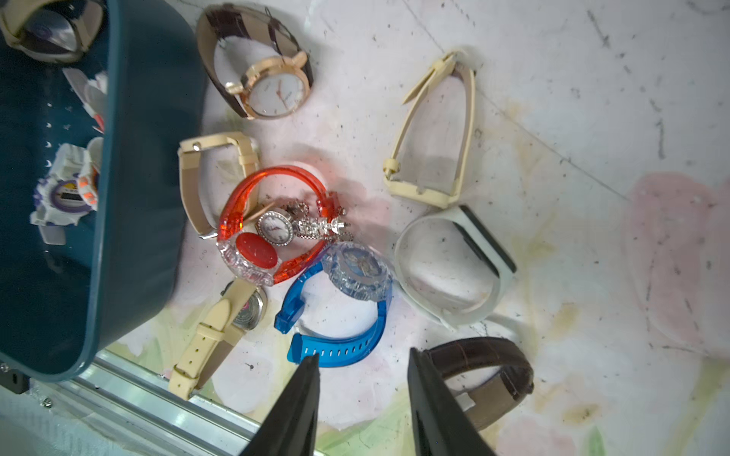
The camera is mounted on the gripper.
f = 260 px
Operator: Checking: how far is pixel [86, 217] from my camera right now?
A) 21.7 cm
B) 12.3 cm
Robot: A) 21.7 cm
Operator: In this picture, how far from the camera is pixel [99, 232]?
A) 22.9 cm
B) 38.8 cm
C) 13.6 cm
Robot: C) 13.6 cm
Operator: How far away does pixel [207, 406] sit from the point where this was shot?
A) 8.0 cm
B) 4.8 cm
C) 22.3 cm
D) 13.4 cm
Robot: C) 22.3 cm
Operator: Depth check: is pixel [299, 419] in front of pixel [251, 406] from the camera's point of view?
A) Yes
B) No
Robot: A) Yes
Operator: Estimate the true distance between pixel [519, 350] and pixel [99, 232].
A) 14.9 cm
B) 23.9 cm
Robot: B) 23.9 cm
